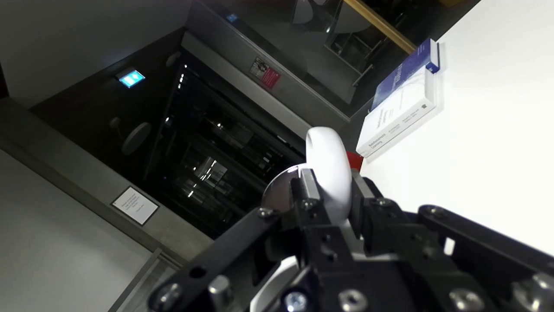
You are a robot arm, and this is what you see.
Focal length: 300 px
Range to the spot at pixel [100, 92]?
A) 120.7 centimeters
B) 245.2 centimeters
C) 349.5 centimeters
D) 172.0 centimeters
C
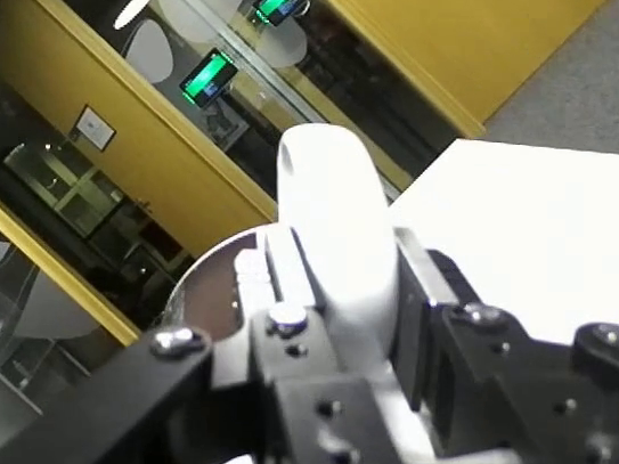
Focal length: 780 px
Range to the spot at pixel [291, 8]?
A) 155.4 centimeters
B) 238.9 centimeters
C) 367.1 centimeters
C
